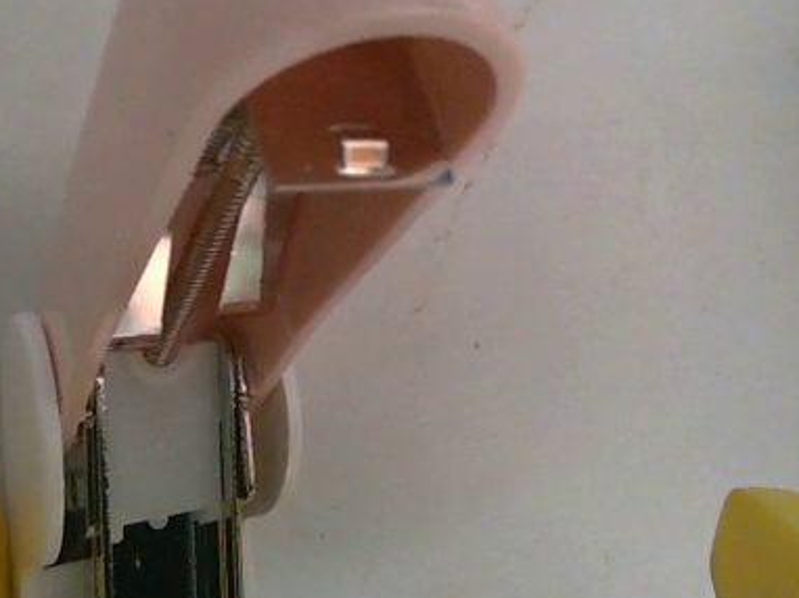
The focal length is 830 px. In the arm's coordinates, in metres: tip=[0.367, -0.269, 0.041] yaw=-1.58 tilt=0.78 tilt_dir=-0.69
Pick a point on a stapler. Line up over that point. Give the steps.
Stapler: pixel (285, 40)
Spot straight below the gripper: (273, 499)
Offset right in the image ≈ -0.032 m
Offset up in the image ≈ 0.038 m
Image right, in the arm's axes = (cos(yaw), sin(yaw)) = (cos(-1.58), sin(-1.58)) = (-0.009, -1.000)
Image up, in the arm's axes = (-sin(yaw), cos(yaw)) = (1.000, -0.009)
Move = offset right * image right + offset up * image up = -0.032 * (-0.009, -1.000) + 0.038 * (1.000, -0.009) = (0.038, 0.032) m
Target = tip + move = (0.367, -0.269) + (0.038, 0.032) = (0.405, -0.237) m
Distance to move = sqrt(0.038^2 + 0.032^2) = 0.050 m
Lined up before the move (within 0.02 m)? 0.050 >= 0.02, so no
